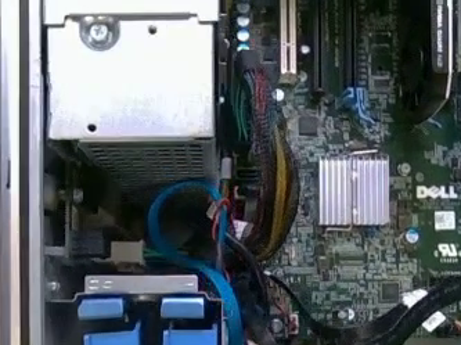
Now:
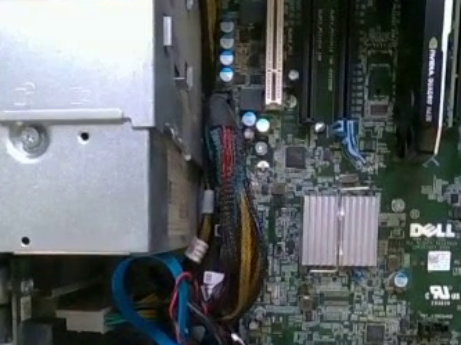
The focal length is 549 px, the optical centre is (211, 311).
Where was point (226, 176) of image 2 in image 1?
[260, 113]
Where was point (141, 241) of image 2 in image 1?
[207, 127]
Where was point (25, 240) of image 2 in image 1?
[92, 127]
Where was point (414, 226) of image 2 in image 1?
[420, 188]
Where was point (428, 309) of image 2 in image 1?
[438, 267]
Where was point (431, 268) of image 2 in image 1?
[438, 227]
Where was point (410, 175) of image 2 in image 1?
[413, 141]
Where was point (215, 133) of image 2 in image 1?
[248, 76]
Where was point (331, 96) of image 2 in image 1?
[338, 71]
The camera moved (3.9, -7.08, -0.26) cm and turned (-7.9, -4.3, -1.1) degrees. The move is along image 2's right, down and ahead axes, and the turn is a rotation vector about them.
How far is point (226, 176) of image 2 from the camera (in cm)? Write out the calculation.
Match in image 1: (260, 113)
Lens distortion: small
Without the rotation = (260, 113) rotated by (7.9, 4.3, 1.1) degrees = (311, 21)
Parallax in y = 21 - 176 = -155 px
Pixels from centre = 21 - 311 = -290 px
Depth = (focal length * move down - pixels from centre * move ahead) / parallax = (549 * (-7.08) - (-290) * (-0.26)) / (-155) = (-3886.92 - 75.4) / (-155) = -3962.32 / (-155) = 25.6 cm
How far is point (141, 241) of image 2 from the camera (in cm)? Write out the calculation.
Match in image 1: (207, 127)
Lens distortion: small
Without the rotation = (207, 127) rotated by (7.9, 4.3, 1.1) degrees = (254, 38)
Parallax in y = 38 - 241 = -203 px
Pixels from centre = 38 - 311 = -273 px
Depth = (focal length * move down - pixels from centre * move ahead) / parallax = (549 * (-7.08) - (-273) * (-0.26)) / (-203) = (-3886.92 - 70.98) / (-203) = -3957.9 / (-203) = 19.5 cm
